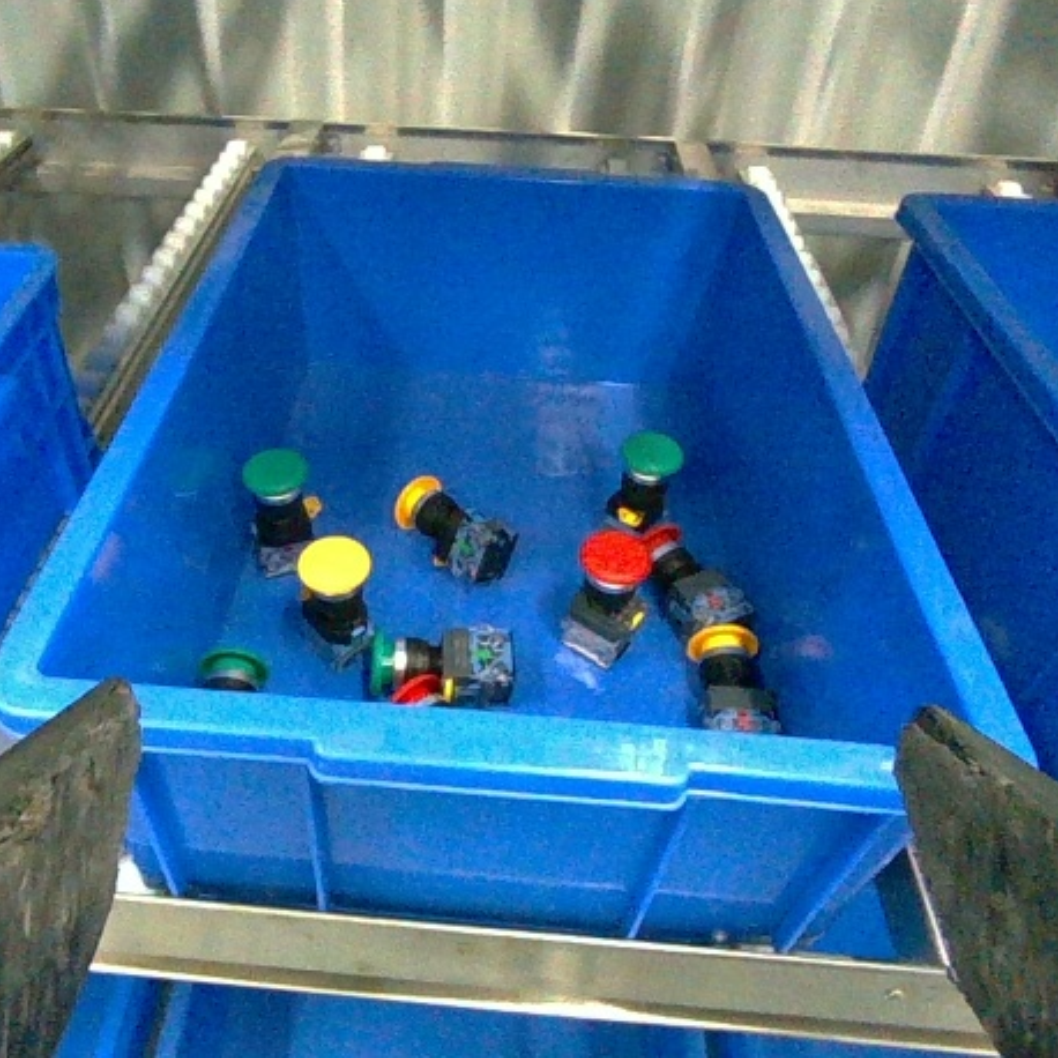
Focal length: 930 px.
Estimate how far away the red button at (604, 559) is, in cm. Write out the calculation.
True size ≈ 3.9 cm
Edge pixels: (580, 559), (650, 559)
Size in the image = 650 - 580 = 70 px
Depth = focal length * true size / size in the image = 930 * 3.9 / 70 = 51.8 cm
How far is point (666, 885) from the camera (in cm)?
37.9
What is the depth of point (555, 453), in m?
0.70
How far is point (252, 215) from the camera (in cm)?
60.4
